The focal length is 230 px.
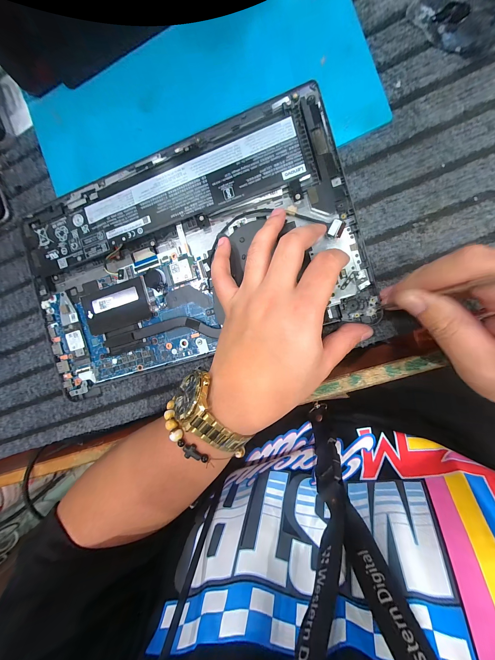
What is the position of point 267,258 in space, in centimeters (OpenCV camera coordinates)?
(1.6, -5.7, 18.6)

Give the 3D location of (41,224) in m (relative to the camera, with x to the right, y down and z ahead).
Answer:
(-0.237, -0.121, 0.268)

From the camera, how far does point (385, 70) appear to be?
8.26 inches

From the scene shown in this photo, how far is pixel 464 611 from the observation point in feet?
0.47

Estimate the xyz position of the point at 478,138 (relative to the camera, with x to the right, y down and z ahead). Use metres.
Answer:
(0.199, -0.165, 0.200)

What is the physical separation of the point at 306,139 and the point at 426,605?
36.4cm

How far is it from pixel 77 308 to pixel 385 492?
1.235ft

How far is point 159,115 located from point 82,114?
0.288 feet

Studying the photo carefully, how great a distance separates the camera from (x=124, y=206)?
0.807 feet

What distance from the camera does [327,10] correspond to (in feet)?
0.70

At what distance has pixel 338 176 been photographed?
0.21m

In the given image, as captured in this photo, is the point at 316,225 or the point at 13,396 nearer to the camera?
the point at 316,225

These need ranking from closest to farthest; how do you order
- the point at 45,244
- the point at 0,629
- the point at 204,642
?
the point at 204,642 < the point at 0,629 < the point at 45,244

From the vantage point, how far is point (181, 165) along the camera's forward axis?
0.24m

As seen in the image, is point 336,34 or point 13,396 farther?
point 13,396

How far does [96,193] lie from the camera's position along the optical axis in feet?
0.84

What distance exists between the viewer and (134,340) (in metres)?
0.26

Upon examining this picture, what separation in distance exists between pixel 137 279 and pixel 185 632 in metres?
0.29

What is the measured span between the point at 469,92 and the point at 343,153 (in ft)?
0.36

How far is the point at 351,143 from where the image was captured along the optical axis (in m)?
0.22

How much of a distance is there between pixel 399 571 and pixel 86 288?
0.38 metres

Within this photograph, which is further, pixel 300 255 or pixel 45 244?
pixel 45 244

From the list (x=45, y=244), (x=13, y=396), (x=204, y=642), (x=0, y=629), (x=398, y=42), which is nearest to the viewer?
(x=204, y=642)
